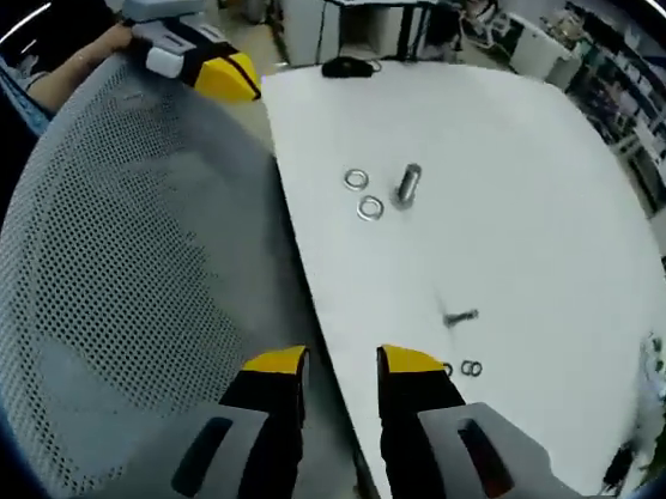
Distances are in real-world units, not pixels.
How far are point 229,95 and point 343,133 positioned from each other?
0.25m

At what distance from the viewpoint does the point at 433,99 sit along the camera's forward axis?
43.5cm

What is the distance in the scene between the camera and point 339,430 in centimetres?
23.4

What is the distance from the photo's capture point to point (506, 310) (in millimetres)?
276

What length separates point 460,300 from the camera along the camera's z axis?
28.3cm

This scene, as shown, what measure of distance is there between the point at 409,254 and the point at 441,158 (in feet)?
0.61

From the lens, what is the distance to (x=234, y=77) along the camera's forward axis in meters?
0.15

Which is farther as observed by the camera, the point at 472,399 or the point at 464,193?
the point at 464,193

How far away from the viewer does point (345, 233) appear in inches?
12.36

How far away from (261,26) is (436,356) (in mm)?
3898

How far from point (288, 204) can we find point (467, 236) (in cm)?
25.0

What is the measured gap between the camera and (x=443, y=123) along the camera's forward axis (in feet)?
1.32

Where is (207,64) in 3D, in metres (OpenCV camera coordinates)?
(-0.091, -0.133, 0.129)

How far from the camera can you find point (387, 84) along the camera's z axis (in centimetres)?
45.0

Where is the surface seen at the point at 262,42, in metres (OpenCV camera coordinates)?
(-0.788, -2.322, 2.056)

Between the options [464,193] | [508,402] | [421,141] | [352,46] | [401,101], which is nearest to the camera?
[508,402]

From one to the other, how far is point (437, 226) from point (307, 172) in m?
0.20

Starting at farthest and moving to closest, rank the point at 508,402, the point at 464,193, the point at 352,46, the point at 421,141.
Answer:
the point at 352,46, the point at 421,141, the point at 464,193, the point at 508,402

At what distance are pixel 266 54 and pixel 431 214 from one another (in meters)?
2.60

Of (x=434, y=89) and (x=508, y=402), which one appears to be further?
(x=434, y=89)

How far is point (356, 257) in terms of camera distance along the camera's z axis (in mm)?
302

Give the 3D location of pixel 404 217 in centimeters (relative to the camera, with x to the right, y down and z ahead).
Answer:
(9.4, -4.2, 32.4)

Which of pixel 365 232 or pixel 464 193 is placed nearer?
pixel 365 232
